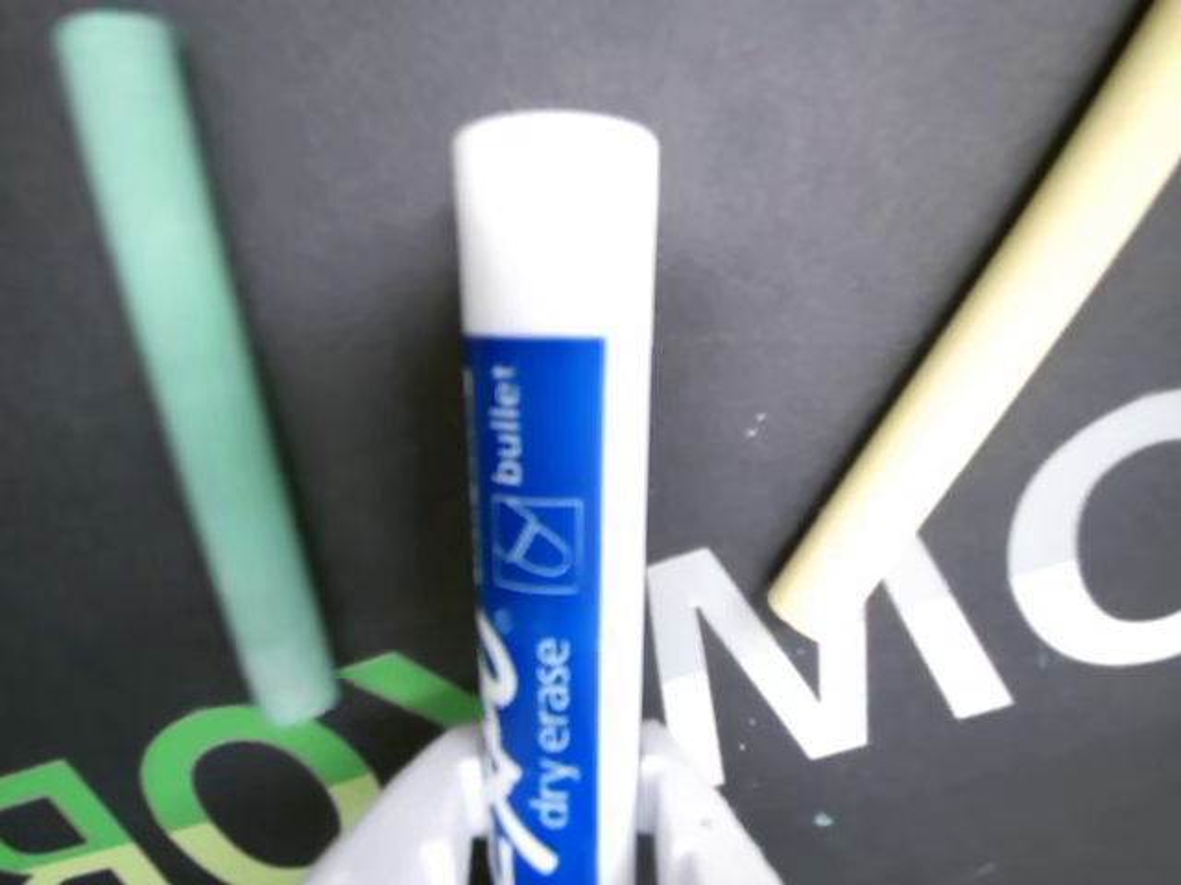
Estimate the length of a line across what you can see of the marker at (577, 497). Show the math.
Real span ≈ 1.7 cm
Opposite edges: (473, 497), (644, 497)
Apparent span = 644 − 473 = 171 px
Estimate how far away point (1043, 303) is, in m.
0.066
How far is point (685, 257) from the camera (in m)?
0.072
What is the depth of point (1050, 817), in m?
0.100
